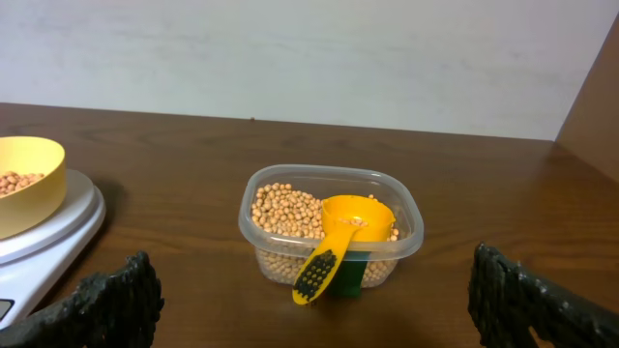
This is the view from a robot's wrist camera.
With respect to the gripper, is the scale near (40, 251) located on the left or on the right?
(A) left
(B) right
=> A
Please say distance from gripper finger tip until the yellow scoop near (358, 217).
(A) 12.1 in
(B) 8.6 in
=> B
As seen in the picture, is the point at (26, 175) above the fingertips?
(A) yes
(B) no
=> A
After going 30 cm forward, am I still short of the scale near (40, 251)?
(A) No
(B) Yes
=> A
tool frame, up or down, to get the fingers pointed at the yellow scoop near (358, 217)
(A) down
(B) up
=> A
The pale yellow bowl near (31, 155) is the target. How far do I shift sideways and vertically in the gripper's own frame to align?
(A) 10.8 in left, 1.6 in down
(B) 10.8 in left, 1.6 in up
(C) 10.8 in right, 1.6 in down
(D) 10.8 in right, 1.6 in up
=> A
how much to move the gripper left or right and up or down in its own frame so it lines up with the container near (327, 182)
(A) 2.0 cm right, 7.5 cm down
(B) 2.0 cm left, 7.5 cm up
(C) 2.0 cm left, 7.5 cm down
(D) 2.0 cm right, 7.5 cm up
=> A
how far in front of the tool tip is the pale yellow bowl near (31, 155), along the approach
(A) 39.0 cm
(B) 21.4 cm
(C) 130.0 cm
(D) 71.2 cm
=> B
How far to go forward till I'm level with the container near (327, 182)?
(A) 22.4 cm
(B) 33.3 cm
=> A
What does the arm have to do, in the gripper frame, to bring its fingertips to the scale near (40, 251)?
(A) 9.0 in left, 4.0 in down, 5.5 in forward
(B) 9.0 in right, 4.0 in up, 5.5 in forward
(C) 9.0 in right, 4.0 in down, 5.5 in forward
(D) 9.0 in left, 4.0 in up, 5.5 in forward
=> A
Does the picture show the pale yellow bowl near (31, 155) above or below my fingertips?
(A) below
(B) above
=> B
